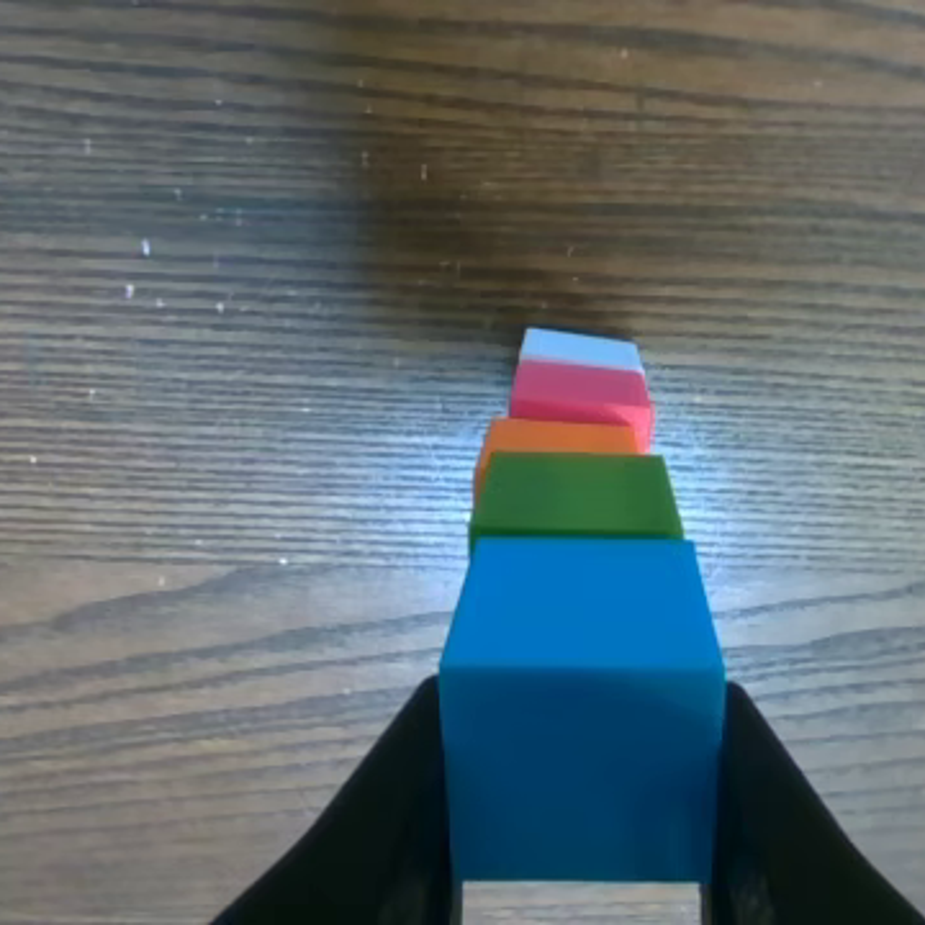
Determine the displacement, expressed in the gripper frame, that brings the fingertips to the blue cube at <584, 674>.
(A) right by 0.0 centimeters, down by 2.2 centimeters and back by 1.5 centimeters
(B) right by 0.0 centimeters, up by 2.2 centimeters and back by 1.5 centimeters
B
